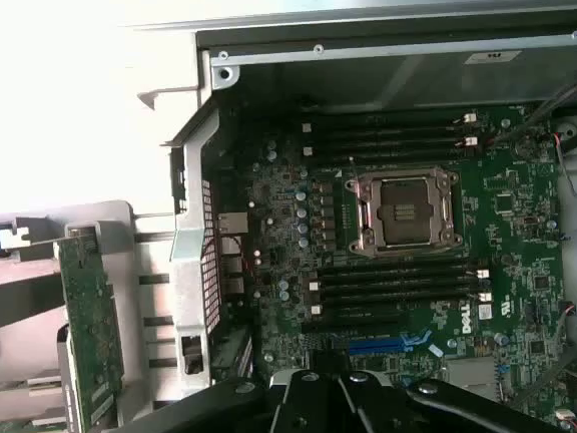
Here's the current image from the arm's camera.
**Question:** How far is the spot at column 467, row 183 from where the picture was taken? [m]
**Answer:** About 0.351 m

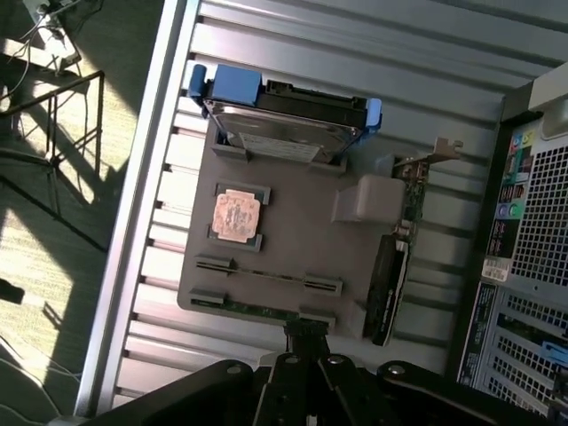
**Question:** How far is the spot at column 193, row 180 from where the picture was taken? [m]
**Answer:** About 0.363 m

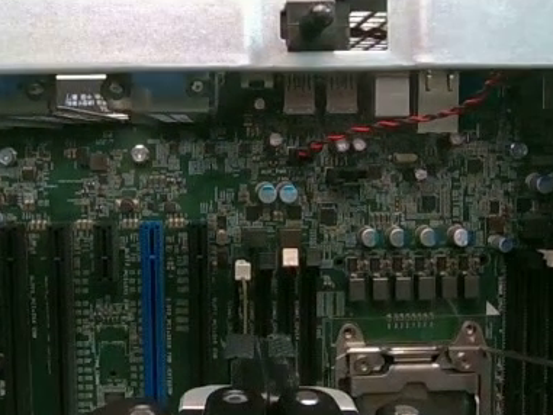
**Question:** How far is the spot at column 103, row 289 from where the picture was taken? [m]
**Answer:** About 0.253 m

